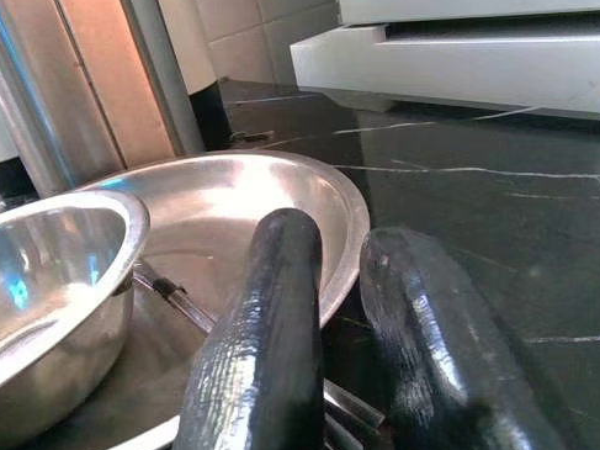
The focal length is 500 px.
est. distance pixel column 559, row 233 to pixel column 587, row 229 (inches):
0.4
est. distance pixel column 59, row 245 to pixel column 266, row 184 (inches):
3.8
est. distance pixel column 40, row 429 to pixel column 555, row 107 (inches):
13.9
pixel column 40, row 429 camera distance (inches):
5.5
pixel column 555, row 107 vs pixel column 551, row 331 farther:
pixel column 555, row 107
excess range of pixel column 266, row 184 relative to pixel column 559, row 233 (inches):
1.4
